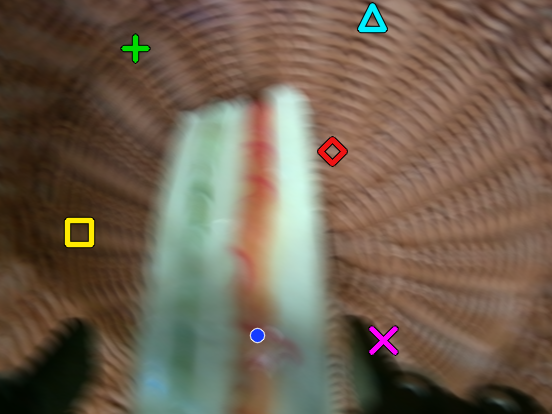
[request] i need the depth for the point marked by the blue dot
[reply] Roughly 120 mm
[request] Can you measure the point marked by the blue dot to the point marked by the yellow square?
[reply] Roughly 109 mm
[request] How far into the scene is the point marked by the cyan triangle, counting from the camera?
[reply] Roughly 166 mm
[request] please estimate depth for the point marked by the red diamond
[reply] Roughly 177 mm
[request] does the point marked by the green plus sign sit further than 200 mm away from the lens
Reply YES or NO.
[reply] NO
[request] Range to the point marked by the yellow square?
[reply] Roughly 190 mm
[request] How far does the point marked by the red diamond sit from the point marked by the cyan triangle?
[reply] Roughly 53 mm
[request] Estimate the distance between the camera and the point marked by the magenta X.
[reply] Roughly 195 mm
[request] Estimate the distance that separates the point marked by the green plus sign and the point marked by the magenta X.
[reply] Roughly 159 mm
